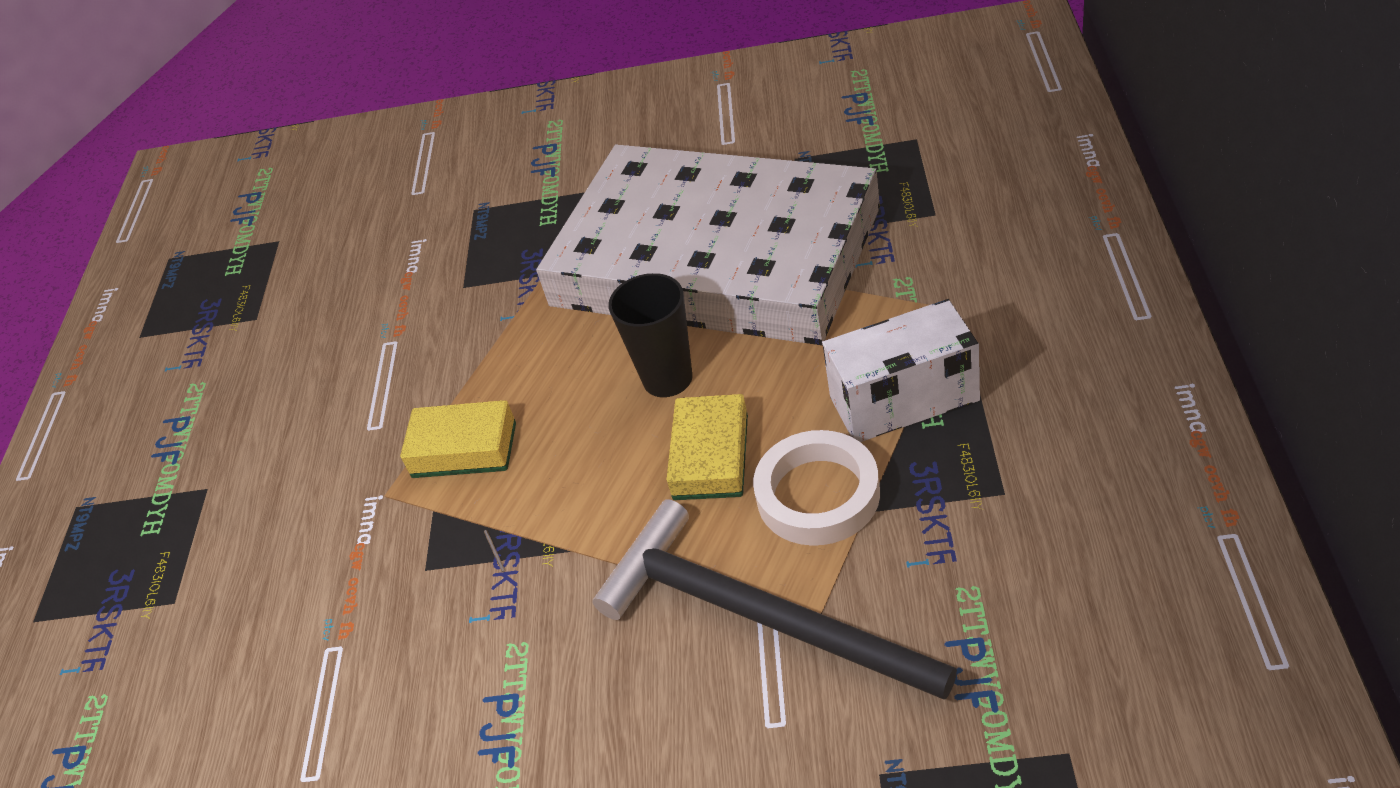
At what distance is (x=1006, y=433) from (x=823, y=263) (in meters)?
0.242

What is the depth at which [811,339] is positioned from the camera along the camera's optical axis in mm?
1236

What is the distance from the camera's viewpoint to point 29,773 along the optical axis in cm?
106.5

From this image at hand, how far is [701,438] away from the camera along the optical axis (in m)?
1.145

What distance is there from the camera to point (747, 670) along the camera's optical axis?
101.6cm

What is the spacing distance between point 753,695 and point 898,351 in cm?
31.8

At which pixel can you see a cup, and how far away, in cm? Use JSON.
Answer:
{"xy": [658, 339], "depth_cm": 116.0}

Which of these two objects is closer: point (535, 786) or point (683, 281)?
point (535, 786)

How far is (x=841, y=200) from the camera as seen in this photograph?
1295 millimetres

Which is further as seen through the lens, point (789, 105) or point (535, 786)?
point (789, 105)

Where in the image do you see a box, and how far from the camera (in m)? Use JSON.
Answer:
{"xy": [718, 238], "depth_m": 1.288}

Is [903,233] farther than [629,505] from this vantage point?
Yes

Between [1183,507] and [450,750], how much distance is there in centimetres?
61.4

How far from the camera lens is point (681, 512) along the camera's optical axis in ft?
3.619

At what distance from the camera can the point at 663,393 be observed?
122.2 centimetres

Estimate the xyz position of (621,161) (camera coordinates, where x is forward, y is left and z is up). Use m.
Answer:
(1.402, 0.085, 0.250)

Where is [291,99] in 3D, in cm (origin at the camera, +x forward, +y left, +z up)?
(328.9, 103.2, 74.4)

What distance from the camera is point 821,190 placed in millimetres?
1311

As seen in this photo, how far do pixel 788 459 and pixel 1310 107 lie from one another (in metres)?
0.488
